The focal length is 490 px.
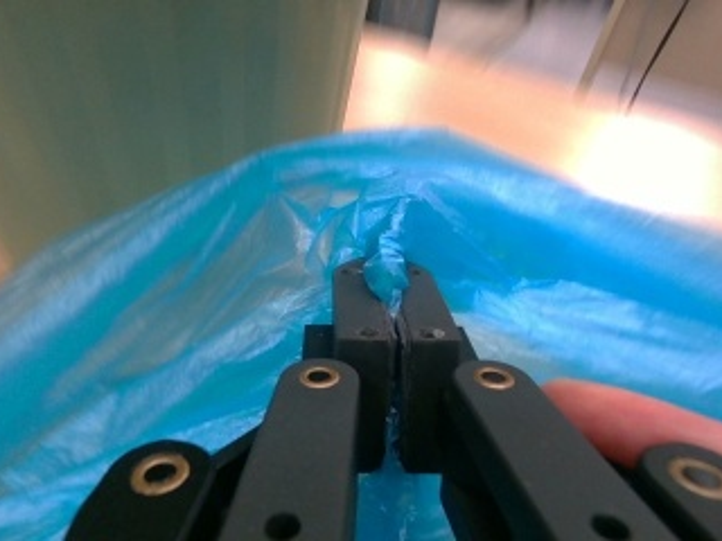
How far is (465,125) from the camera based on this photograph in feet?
1.208

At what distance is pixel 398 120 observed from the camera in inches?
14.31

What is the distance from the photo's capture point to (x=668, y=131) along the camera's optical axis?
396 mm

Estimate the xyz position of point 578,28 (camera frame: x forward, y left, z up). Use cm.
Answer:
(280.0, -121.9, 136.4)

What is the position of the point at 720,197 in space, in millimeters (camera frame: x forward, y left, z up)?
(330, -234, 48)

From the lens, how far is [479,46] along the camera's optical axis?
240.3cm

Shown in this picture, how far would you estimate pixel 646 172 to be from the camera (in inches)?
13.57

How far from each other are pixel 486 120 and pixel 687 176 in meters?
0.141

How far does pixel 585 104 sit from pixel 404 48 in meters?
0.172

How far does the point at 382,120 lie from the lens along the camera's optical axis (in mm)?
361

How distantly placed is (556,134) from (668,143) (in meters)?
0.088

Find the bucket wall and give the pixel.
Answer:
[141, 102]

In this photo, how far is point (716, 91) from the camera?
4.319 ft

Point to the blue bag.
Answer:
[199, 327]

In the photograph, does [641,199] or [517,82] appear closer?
[641,199]

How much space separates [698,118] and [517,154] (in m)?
2.266

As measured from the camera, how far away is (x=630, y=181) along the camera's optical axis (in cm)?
33.2
